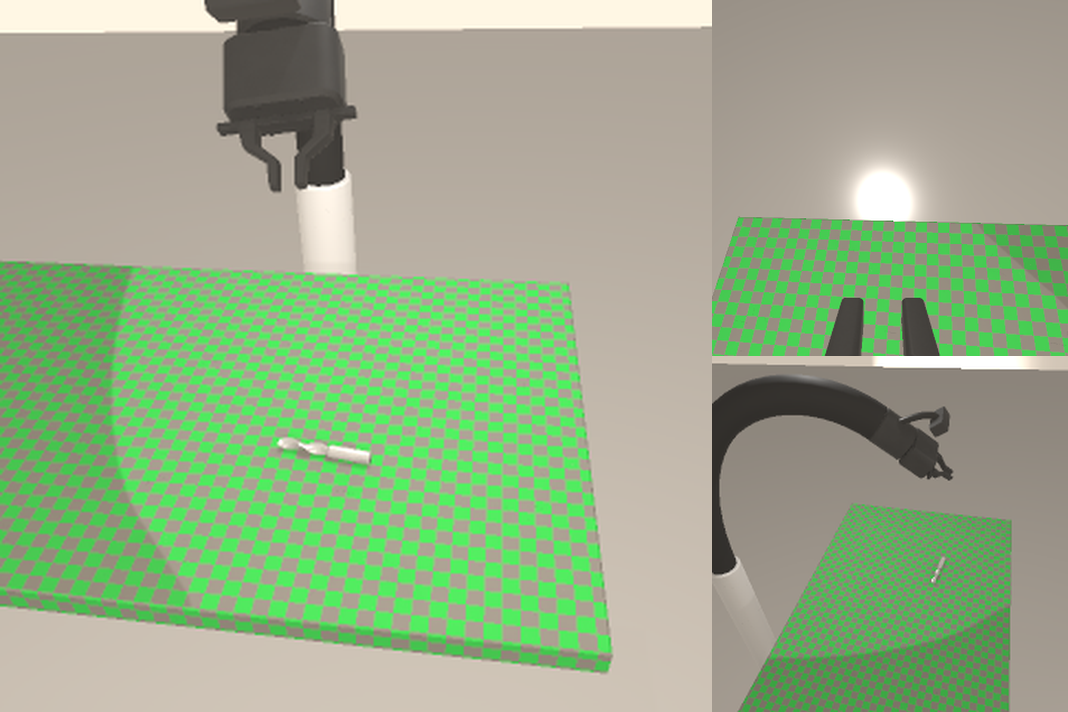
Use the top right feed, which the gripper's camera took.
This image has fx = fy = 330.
Which one is less deep in the scene, pixel (1001,327) or pixel (717,152)?
That would be pixel (1001,327).
Tell me how far into the scene pixel (1017,119) sits, measured from the camera. Use cm. Roughly is fine.
Looks like 161 cm.
Between pixel (851,47) and pixel (797,181), which is further from where the shot was taken?
I think pixel (851,47).
